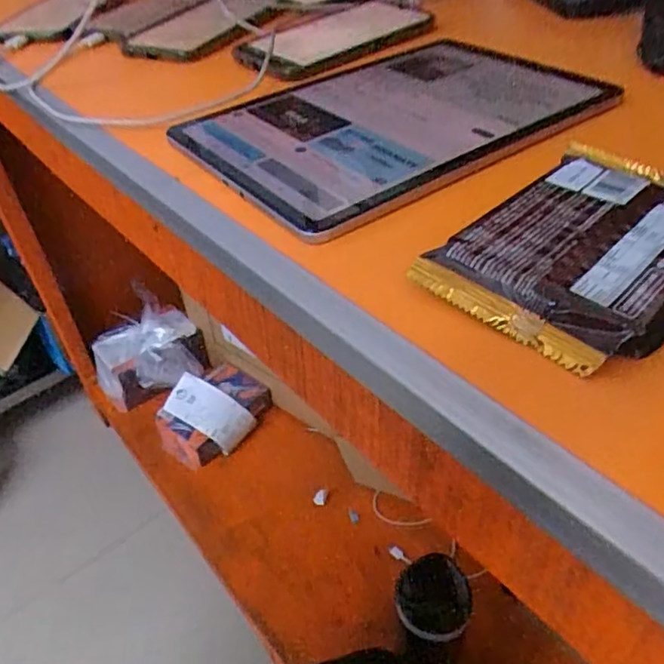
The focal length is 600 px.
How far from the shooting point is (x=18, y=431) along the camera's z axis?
1.23 meters

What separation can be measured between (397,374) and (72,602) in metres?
1.20

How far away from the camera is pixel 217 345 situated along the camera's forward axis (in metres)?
1.13

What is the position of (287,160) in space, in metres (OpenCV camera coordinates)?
(-0.025, -0.095, 0.330)

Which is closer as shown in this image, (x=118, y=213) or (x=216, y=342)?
(x=118, y=213)

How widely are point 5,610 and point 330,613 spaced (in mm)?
680

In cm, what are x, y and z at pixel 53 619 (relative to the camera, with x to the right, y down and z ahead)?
(-53.2, 55.0, 114.5)

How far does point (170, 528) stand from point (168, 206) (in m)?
1.08

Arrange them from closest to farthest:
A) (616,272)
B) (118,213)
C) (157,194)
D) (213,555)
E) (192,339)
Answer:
(616,272) → (157,194) → (118,213) → (213,555) → (192,339)

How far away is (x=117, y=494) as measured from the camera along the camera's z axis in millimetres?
1257

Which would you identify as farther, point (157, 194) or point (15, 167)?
point (15, 167)

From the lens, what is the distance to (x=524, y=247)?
9.55 inches

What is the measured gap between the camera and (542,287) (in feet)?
0.75

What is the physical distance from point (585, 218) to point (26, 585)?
1.26 metres

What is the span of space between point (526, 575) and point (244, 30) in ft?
1.54

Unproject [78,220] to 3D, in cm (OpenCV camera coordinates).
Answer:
(-44.6, -19.5, 105.0)

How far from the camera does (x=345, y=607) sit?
0.86 m

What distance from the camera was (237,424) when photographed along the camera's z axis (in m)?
1.07

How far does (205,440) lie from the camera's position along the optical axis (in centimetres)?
102.7

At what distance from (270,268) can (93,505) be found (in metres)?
1.14

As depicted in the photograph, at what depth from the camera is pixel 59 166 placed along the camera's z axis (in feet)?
1.55

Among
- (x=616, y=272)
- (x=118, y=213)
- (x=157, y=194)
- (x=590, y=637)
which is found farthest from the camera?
(x=118, y=213)

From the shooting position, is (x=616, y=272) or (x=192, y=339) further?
(x=192, y=339)
